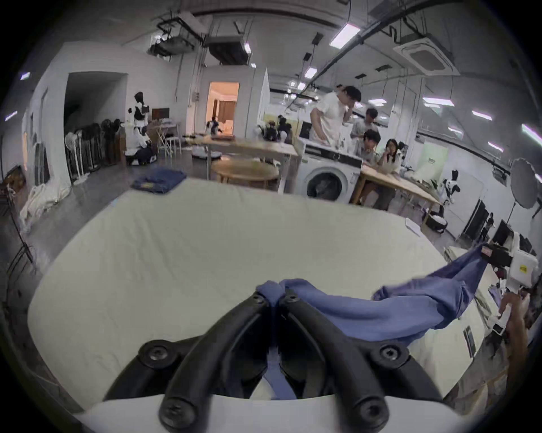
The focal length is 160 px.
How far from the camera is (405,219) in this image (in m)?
1.007

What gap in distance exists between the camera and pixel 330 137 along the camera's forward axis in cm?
168.0

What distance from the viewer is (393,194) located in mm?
1939

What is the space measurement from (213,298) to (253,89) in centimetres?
630.2

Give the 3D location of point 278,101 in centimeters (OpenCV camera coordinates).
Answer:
(34.1, -558.6, 643.2)

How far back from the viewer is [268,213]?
27.68 inches

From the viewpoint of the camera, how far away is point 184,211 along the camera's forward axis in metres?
0.591

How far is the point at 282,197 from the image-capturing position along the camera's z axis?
88.2 centimetres

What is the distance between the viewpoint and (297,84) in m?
5.981

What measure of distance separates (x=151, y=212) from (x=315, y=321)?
2.281ft

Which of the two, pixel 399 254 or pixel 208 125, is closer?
pixel 399 254

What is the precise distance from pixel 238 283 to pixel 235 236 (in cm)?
18.4

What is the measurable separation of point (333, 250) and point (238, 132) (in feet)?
19.453

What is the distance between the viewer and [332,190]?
1.466 meters

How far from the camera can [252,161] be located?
1.996 m

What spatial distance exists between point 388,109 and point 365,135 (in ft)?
19.002

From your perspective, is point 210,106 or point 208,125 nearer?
point 208,125

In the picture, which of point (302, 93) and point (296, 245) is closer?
point (296, 245)

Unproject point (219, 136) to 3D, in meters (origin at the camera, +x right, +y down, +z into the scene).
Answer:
(-0.526, -0.819, 1.457)

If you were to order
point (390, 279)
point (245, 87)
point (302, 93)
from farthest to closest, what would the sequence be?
point (302, 93) > point (245, 87) > point (390, 279)

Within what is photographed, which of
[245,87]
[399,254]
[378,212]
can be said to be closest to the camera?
[399,254]

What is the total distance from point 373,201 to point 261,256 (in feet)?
7.838

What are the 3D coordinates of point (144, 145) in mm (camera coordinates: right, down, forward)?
(-2538, -1441, 2355)
